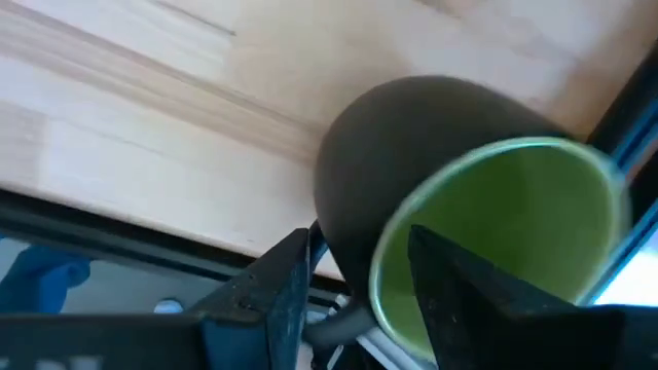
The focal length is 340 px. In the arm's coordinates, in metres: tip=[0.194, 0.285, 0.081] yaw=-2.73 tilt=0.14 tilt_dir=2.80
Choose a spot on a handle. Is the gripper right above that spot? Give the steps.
Handle: pixel (334, 328)
Spot straight below the gripper: (361, 241)
Offset right in the image ≈ -0.008 m
Offset up in the image ≈ -0.040 m
Image right, in the arm's axes = (cos(yaw), sin(yaw)) = (cos(-2.73), sin(-2.73)) = (-0.916, -0.400)
Image up, in the arm's axes = (-sin(yaw), cos(yaw)) = (0.400, -0.916)
Move = offset right · image right + offset up · image up = -0.008 · (-0.916, -0.400) + (-0.040) · (0.400, -0.916) = (-0.009, 0.040) m
Target = tip + move = (0.194, 0.285) + (-0.009, 0.040) = (0.185, 0.325) m
Length of the move = √((-0.009)² + 0.040²) = 0.041 m
Lined up (within 0.02 m)? 0.041 ≥ 0.02, so no
